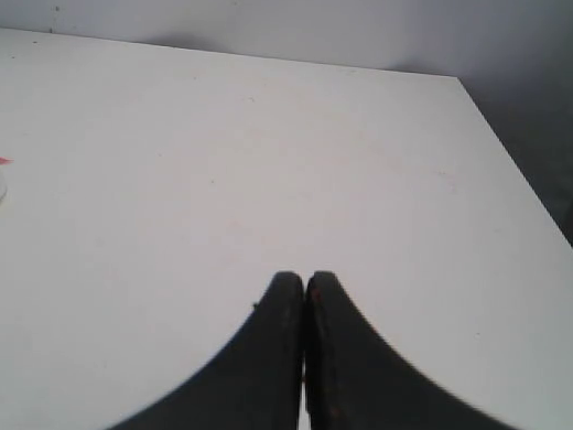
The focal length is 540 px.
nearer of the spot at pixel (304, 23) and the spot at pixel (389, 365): The spot at pixel (389, 365)
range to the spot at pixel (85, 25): 0.673 m
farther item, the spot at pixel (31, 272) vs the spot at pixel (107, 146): The spot at pixel (107, 146)
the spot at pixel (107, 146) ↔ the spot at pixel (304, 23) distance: 0.322 m
